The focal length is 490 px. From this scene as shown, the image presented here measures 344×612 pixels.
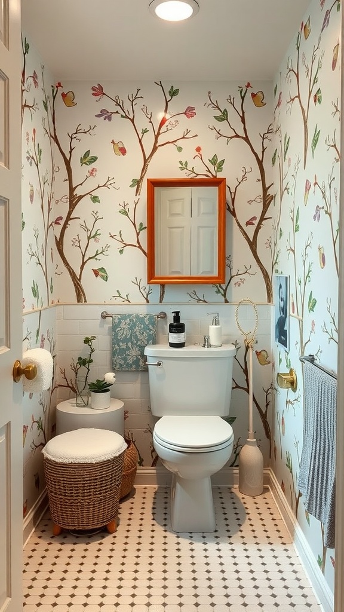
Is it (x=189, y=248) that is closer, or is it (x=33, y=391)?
(x=33, y=391)

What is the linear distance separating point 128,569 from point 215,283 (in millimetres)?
1499

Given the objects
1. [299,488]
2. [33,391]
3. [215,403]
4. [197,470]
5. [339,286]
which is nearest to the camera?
[339,286]

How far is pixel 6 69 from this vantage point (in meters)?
1.27

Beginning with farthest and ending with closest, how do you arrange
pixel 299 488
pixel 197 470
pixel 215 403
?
1. pixel 215 403
2. pixel 197 470
3. pixel 299 488

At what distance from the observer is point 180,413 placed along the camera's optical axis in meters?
2.71

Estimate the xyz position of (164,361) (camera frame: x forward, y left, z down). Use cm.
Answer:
(269, 4, 30)

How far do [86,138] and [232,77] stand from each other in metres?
0.89

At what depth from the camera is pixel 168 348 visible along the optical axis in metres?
2.73

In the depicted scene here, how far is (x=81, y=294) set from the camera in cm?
288

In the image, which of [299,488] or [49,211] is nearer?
[299,488]

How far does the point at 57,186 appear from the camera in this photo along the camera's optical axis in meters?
2.84

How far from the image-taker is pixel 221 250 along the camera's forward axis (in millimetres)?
2781

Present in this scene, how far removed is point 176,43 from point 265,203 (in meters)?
0.97

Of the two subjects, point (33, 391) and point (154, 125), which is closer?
point (33, 391)

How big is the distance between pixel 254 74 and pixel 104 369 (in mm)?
1868

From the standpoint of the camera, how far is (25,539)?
229 centimetres

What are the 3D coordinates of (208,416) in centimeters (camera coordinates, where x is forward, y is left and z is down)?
(267, -20, 60)

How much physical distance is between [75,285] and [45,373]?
150 centimetres

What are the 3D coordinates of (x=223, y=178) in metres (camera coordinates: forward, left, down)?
(2.77, -0.29, -0.71)

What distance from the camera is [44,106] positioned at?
2.63 meters

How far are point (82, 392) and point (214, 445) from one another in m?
0.97

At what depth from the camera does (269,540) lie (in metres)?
2.31
